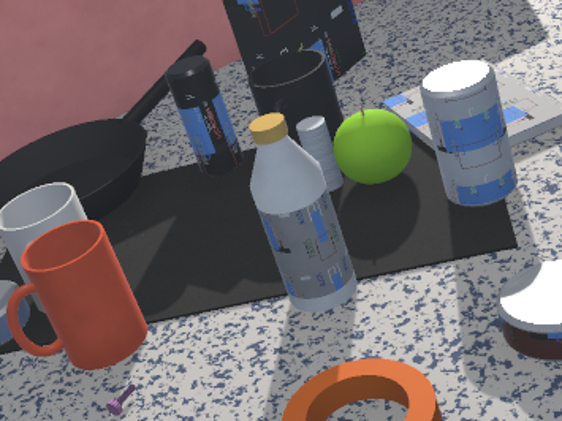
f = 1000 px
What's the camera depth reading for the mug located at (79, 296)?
About 86.8 cm

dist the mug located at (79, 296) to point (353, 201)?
About 30.9 cm

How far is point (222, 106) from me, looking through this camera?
About 114.1 cm

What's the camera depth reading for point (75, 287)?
About 86.3 cm

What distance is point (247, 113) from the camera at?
About 130.7 cm

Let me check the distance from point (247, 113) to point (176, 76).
About 21.3 cm

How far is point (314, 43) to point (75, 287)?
About 53.7 cm

